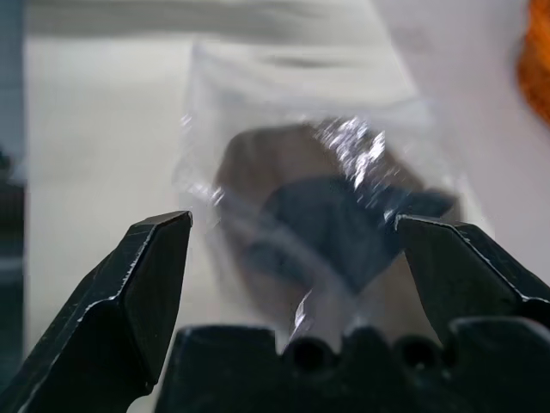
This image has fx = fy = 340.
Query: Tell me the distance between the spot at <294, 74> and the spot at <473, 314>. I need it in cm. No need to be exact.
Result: 31 cm
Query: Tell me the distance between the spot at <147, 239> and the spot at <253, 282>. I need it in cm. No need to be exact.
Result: 18 cm
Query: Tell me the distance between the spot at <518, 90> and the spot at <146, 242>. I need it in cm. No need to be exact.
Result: 49 cm
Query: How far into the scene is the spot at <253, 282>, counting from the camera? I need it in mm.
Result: 245 mm
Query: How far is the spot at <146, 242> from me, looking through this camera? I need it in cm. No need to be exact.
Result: 7 cm
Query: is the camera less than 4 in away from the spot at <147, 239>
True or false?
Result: true
